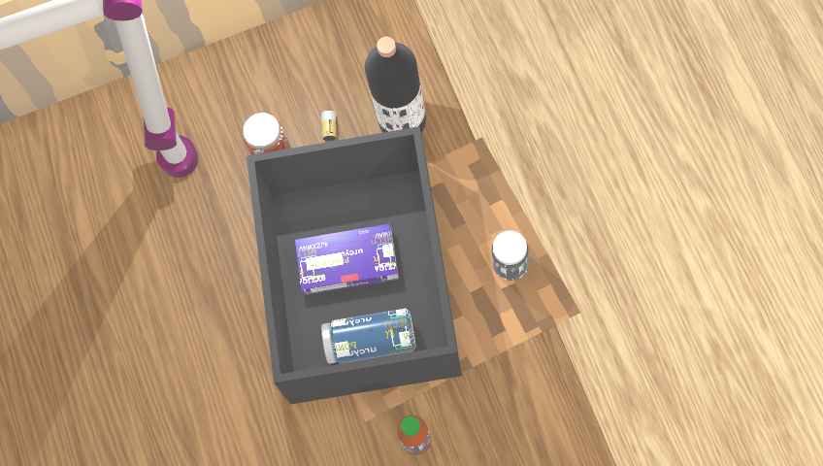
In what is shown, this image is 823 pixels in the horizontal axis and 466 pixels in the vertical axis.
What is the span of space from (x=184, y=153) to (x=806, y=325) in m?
1.583

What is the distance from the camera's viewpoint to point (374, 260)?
2.485 metres

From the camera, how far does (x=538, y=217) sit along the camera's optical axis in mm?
3476

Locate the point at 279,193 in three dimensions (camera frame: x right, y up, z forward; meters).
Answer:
(-0.238, 0.071, 2.577)

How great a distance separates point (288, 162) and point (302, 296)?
24.3cm

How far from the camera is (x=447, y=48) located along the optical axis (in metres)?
3.642

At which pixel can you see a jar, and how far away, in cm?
[510,255], 240.0 cm

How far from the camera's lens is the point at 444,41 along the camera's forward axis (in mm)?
3649

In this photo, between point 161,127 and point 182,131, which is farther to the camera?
point 182,131

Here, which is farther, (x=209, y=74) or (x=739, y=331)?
(x=739, y=331)

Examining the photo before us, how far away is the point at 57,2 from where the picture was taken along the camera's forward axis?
203.2cm

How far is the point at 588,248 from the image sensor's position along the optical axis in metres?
3.441

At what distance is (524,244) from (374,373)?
0.337 meters

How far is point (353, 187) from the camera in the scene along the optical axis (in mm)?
2570

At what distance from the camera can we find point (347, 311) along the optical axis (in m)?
2.497

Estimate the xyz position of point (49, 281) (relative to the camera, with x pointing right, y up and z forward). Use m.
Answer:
(-0.652, -0.087, 2.563)

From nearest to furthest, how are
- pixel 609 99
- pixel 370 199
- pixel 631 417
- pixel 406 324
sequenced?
pixel 406 324 → pixel 370 199 → pixel 631 417 → pixel 609 99

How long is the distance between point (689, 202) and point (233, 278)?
4.475 ft
